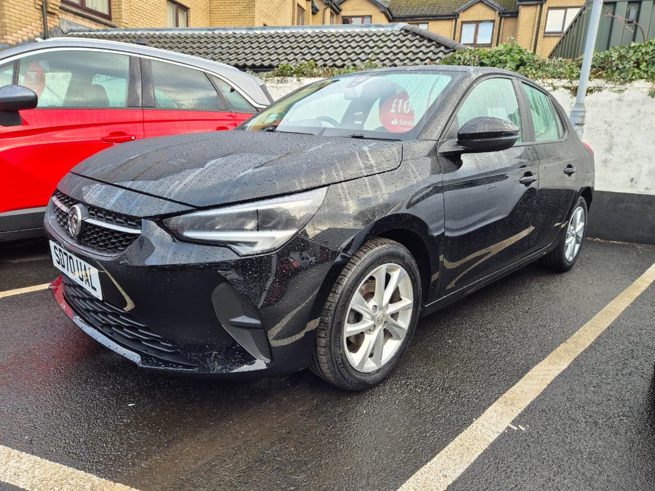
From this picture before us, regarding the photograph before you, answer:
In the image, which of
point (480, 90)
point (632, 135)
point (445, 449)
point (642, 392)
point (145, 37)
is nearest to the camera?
point (445, 449)

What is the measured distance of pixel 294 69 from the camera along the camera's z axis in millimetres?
8109

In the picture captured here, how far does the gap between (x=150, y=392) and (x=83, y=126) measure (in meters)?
2.38

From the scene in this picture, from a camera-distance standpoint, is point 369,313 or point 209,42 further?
point 209,42

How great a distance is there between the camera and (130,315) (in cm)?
194

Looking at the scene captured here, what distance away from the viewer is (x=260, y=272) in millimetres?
1798

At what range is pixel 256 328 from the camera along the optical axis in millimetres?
1846

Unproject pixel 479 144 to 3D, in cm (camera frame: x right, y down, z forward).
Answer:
(77, -51, 247)

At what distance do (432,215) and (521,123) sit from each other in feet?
4.47

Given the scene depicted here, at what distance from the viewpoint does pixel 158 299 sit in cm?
183

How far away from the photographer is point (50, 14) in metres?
10.8

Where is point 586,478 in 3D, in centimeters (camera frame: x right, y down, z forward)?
(96, 87, 181)

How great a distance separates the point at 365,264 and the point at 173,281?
786mm

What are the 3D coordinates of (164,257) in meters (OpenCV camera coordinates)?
(-0.60, 0.04, 1.79)

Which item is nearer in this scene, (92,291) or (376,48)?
(92,291)

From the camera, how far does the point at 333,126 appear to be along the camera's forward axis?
108 inches

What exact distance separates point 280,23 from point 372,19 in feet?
45.7

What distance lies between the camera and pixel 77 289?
222 cm

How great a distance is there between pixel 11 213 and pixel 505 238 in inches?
132

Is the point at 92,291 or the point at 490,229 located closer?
the point at 92,291

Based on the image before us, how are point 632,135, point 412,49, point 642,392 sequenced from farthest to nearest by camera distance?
point 412,49
point 632,135
point 642,392

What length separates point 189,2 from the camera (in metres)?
16.0

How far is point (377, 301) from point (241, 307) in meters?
0.69
